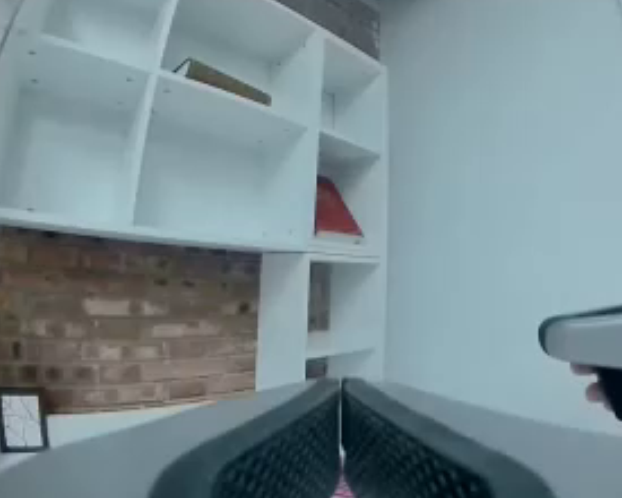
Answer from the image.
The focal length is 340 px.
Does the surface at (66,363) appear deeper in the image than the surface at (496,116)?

No.

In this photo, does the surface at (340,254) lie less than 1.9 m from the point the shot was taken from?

Yes.

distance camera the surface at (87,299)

0.776 m.

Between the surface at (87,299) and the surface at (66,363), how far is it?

0.167 m.

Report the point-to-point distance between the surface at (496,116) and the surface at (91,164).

1.238 m.

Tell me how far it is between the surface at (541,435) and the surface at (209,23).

1.072 m.

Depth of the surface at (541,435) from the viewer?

0.066 m.

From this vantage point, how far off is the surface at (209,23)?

0.825 m.

